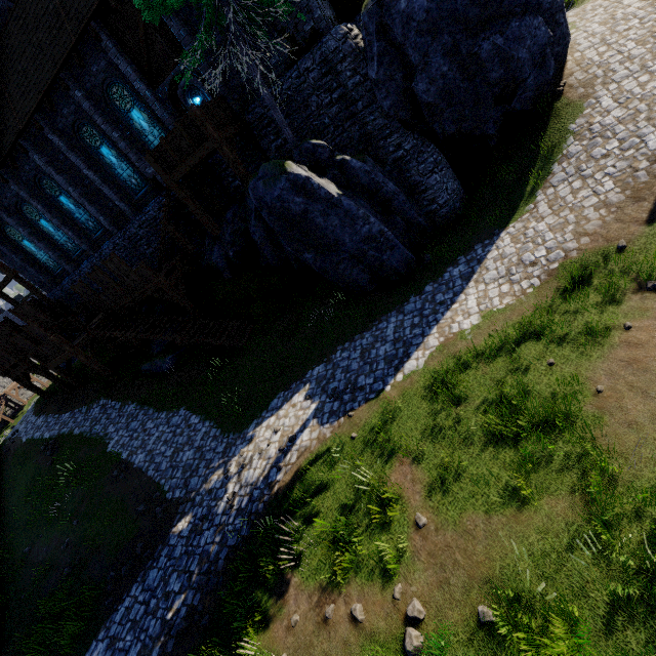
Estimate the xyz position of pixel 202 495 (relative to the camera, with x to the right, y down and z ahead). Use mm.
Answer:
(-4256, 5680, 11117)

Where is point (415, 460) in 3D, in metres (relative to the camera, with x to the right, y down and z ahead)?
(2.04, 3.09, 7.64)

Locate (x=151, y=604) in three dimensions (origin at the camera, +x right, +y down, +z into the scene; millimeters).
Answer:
(-4932, 7705, 9148)

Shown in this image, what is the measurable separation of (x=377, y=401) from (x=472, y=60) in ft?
37.3

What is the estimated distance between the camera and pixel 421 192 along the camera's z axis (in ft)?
45.4

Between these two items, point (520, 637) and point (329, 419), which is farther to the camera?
point (329, 419)

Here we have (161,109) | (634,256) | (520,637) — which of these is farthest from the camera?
(161,109)

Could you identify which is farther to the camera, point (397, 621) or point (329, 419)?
point (329, 419)

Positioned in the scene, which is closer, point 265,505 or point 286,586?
point 286,586

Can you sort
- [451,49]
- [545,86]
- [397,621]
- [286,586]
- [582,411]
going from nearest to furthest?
[397,621]
[582,411]
[286,586]
[451,49]
[545,86]

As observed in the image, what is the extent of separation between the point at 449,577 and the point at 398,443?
2.84m

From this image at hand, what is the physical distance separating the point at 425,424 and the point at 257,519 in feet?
17.5

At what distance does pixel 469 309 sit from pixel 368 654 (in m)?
8.42

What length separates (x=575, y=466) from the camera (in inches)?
230

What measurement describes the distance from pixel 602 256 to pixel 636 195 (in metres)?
2.07

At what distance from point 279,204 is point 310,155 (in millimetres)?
2412

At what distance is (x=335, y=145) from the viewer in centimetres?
1411

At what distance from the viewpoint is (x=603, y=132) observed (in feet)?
33.4

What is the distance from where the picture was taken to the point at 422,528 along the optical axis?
6562mm

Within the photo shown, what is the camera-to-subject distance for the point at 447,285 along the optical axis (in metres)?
11.4

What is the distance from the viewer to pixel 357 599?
636 centimetres

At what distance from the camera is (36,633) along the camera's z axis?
1105cm

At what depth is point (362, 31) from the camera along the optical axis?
447 inches
